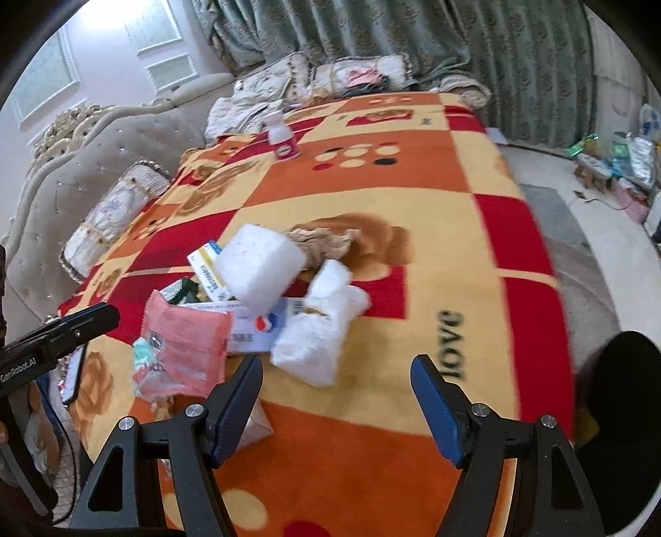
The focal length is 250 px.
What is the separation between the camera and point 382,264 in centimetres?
22.3

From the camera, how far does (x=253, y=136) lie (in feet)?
3.492

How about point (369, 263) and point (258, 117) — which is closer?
point (369, 263)

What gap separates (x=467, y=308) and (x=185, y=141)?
1705mm

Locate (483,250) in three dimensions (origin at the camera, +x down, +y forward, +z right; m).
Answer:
(-0.039, 0.201, 0.138)

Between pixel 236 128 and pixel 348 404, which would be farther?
pixel 236 128

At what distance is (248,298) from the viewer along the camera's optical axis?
16.9 cm

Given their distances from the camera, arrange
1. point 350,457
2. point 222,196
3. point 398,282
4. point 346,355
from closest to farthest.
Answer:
point 350,457 → point 346,355 → point 398,282 → point 222,196

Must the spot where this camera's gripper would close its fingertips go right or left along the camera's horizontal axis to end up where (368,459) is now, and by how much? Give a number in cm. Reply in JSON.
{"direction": "right", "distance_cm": 2.1}

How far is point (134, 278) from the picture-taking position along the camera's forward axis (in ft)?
1.177

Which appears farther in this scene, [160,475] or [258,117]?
[258,117]

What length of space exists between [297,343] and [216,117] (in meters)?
1.865

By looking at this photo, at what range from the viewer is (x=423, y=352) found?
0.540 feet

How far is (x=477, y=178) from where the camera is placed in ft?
0.888

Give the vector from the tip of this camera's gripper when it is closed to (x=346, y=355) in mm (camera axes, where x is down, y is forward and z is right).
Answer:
(8, 50, 9)

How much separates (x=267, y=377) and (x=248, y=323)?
0.044m

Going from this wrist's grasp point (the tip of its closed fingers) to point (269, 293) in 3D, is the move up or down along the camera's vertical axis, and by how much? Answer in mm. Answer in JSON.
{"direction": "up", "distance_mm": 37}

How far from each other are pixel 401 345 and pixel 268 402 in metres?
0.105

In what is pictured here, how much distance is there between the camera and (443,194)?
0.265 meters

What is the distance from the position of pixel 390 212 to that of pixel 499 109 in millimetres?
1929

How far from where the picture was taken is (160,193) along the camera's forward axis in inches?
35.31

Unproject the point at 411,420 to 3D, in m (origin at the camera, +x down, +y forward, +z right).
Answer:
(0.079, 0.139, 0.049)

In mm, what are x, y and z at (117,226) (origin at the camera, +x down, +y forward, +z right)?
(-271, 729, -867)

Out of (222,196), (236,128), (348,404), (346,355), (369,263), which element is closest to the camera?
(348,404)

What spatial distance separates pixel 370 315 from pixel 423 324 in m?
0.041

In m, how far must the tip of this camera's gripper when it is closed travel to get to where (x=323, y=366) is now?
0.025

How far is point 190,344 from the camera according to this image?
0.530ft
